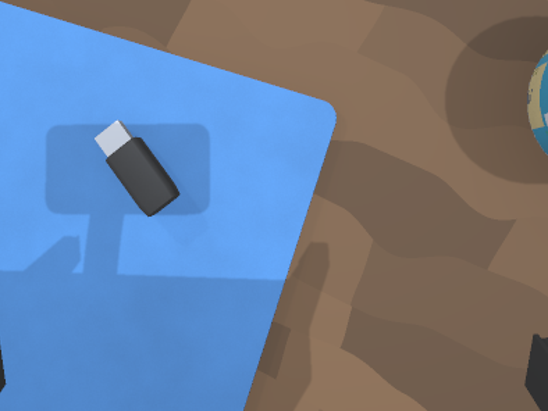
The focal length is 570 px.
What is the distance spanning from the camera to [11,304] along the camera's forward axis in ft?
0.967

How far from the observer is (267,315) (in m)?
0.275

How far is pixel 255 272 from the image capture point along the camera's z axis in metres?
0.275

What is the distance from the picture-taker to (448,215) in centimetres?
26.3

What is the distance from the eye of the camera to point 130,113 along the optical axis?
0.918ft

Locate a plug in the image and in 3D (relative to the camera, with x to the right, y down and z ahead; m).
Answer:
(137, 168), at (-0.065, -0.018, 0.270)

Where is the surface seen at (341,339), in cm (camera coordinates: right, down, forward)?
(3.2, 6.3, 27.4)

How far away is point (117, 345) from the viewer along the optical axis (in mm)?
288

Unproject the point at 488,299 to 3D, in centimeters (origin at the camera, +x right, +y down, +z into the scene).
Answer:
(9.9, 4.3, 26.3)

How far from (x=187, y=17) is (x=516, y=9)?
0.516 ft

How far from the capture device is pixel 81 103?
28.3 cm

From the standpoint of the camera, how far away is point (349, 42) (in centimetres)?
26.5
